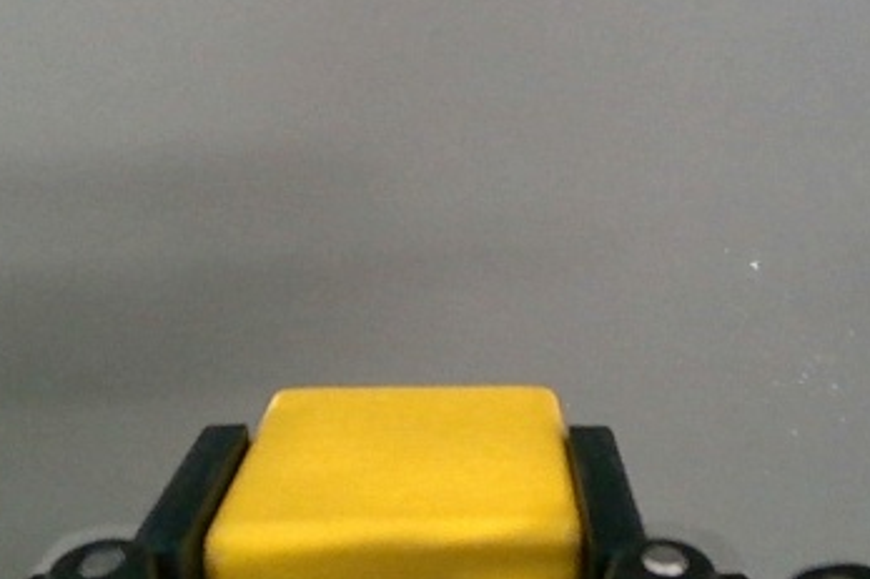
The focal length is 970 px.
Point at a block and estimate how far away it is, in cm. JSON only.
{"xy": [397, 532], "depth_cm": 12.1}
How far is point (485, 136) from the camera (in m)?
0.492
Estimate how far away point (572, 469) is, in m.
0.144
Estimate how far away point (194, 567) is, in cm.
12.8
